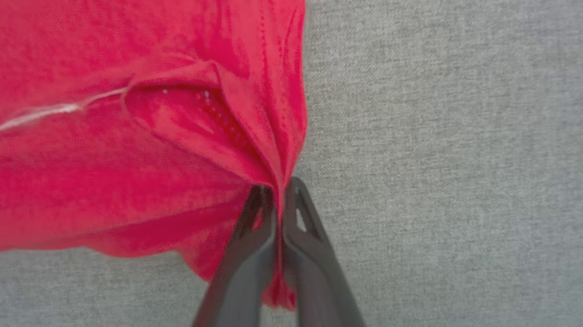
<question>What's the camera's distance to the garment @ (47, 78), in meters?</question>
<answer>Estimated at 0.112 meters.</answer>
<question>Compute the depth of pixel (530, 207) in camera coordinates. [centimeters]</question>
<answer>Around 13.4 centimeters.</answer>
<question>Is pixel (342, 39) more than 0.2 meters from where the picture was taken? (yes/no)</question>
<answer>no</answer>
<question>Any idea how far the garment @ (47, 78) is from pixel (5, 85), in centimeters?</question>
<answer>I'd say 1.6 centimeters.</answer>
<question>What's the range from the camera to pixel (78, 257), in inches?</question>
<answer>About 4.9 inches.</answer>
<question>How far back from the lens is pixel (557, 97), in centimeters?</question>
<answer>Maybe 13.0 centimeters.</answer>
